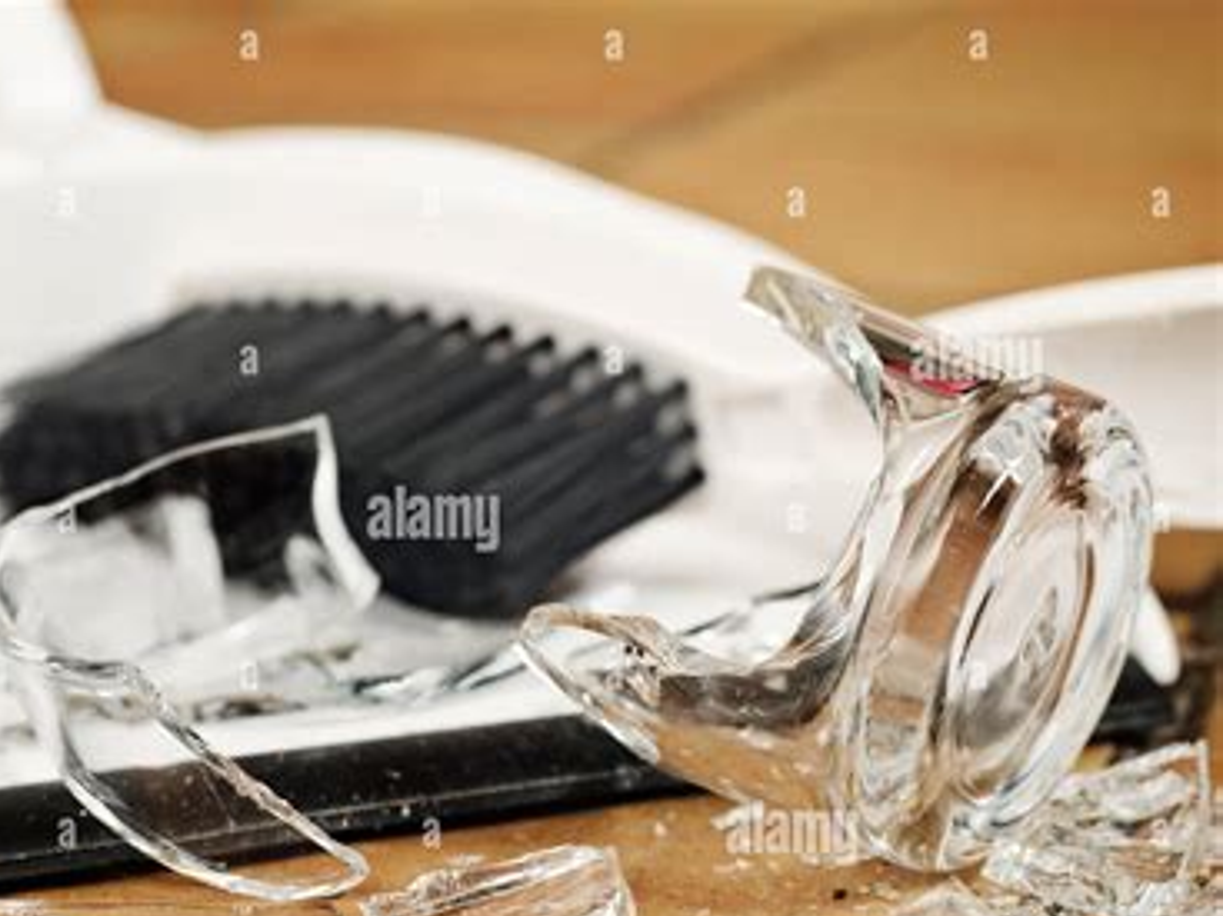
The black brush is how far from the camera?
73.0 centimetres
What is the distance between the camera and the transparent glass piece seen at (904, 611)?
57.2 centimetres
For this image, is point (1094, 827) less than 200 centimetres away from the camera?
yep
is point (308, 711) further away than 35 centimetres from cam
yep
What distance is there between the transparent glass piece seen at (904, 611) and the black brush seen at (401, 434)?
17.4 centimetres
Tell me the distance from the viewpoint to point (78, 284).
83.4 centimetres
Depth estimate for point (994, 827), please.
60.6 centimetres
